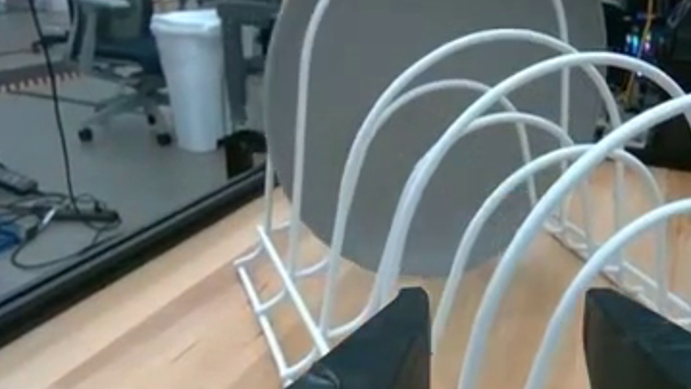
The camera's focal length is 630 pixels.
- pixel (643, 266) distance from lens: 468 millimetres
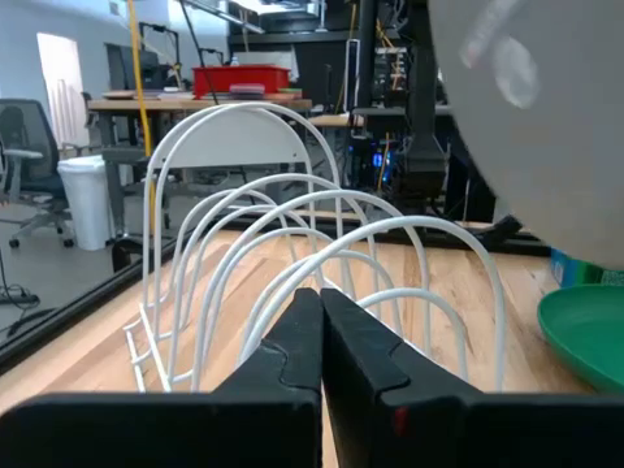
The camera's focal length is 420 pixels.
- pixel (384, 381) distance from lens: 62 millimetres
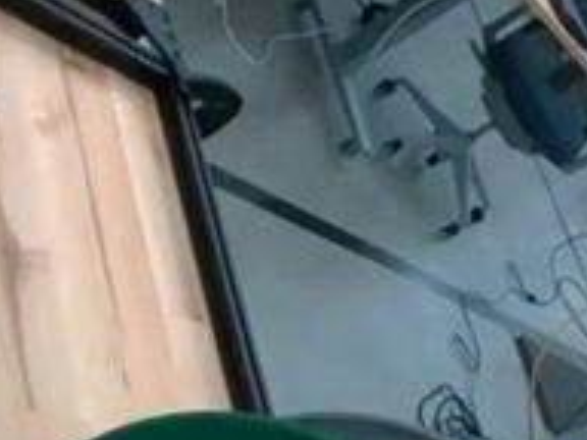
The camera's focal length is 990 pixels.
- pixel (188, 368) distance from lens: 651 millimetres
